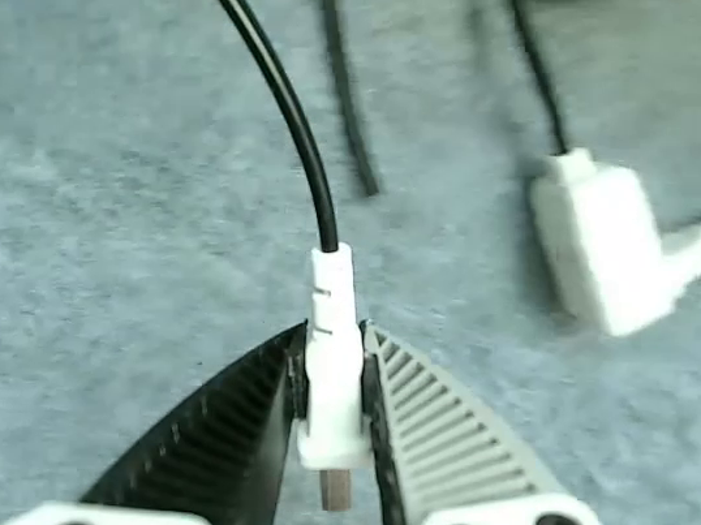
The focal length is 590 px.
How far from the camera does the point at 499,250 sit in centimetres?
18.3

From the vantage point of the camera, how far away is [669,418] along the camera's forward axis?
0.205 m

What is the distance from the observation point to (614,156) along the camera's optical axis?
177 millimetres

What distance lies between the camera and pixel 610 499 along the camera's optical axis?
21.3cm

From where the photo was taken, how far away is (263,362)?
120 millimetres

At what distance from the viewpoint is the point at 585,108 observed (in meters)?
0.172

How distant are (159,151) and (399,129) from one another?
69 millimetres

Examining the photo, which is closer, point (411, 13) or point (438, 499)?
point (438, 499)

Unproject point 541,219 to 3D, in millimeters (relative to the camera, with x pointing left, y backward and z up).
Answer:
(-58, -180, 13)

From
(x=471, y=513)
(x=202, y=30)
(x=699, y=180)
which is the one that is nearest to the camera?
(x=471, y=513)

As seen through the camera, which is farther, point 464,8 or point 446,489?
point 464,8

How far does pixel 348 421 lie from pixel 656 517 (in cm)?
15.8

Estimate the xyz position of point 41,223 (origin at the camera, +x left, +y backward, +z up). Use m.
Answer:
(0.090, -0.172, 0.011)

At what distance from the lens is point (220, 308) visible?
0.183 m

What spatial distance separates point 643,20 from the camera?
16.6 centimetres

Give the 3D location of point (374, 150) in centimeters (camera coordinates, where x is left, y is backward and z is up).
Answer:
(-0.7, -17.2, 3.3)

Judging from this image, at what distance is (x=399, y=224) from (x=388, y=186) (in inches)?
0.48

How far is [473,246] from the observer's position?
0.183m

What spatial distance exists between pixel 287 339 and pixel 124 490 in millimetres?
52

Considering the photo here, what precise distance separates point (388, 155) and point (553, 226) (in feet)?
0.176

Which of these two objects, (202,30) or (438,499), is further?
(202,30)

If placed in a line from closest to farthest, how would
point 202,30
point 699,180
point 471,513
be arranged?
point 471,513 → point 202,30 → point 699,180

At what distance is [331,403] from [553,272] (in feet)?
0.318
